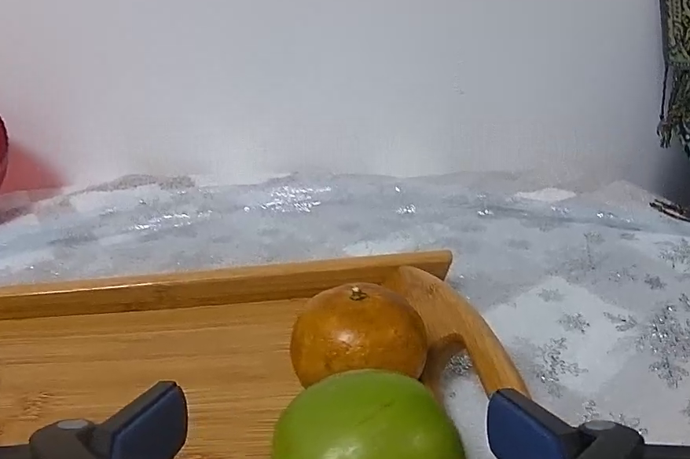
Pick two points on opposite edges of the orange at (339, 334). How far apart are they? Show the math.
Real span: about 5.2 cm
Edges: (291, 338), (426, 328)
Span in the image = sqrt((426 - 291)^2 + (338 - 328)^2) = 135 px
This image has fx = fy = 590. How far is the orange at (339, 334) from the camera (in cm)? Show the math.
Distance = focal length * real span / span in the image = 590 * 5.2 / 135 = 22.7 cm
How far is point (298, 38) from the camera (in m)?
0.568
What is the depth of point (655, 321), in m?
0.292
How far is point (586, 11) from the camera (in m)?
0.544
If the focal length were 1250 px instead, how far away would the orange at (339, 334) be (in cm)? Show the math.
Distance = focal length * real span / span in the image = 1250 * 5.2 / 135 = 48.1 cm
